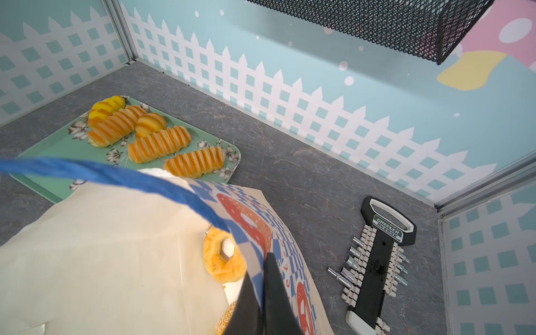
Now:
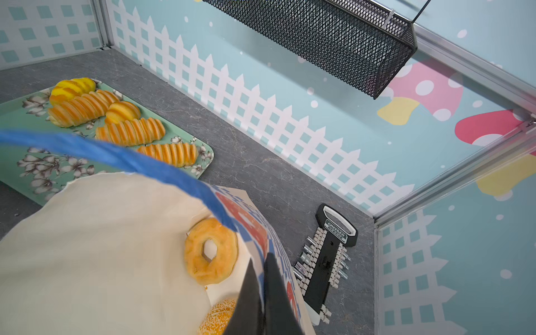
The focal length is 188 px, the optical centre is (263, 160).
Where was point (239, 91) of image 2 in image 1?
[260, 81]
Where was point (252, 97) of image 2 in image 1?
[275, 84]
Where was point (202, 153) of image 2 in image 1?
[229, 155]
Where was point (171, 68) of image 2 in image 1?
[190, 69]
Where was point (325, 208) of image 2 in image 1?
[372, 201]
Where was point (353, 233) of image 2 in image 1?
[410, 229]
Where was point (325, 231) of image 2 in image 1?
[374, 229]
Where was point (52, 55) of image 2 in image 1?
[89, 78]
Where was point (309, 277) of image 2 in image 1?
[359, 285]
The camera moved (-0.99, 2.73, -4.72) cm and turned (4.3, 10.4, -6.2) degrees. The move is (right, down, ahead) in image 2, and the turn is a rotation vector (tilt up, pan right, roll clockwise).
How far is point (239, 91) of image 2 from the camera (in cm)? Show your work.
In image 1: (260, 81)
Lens distortion: small
Without the rotation = (260, 81) rotated by (-4.3, -10.4, 6.2) degrees = (234, 94)
Parallax in x = 234 - 239 = -5 px, too small to triangulate
Depth by eye ≈ 62.7 cm
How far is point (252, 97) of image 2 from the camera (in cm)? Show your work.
In image 1: (275, 84)
Lens distortion: small, but non-square pixels can throw off triangulation
Depth by eye ≈ 61.6 cm
